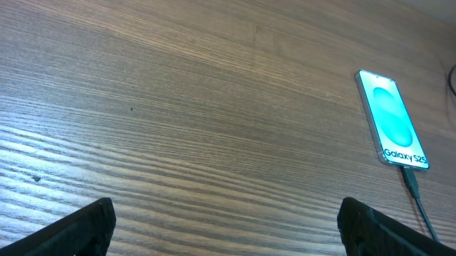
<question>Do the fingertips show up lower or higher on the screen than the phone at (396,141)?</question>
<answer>Lower</answer>
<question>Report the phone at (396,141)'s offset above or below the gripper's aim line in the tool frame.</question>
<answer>Down: 6.7 centimeters</answer>
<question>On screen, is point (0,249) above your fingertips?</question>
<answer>Nope</answer>
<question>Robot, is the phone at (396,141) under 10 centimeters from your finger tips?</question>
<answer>Nope</answer>
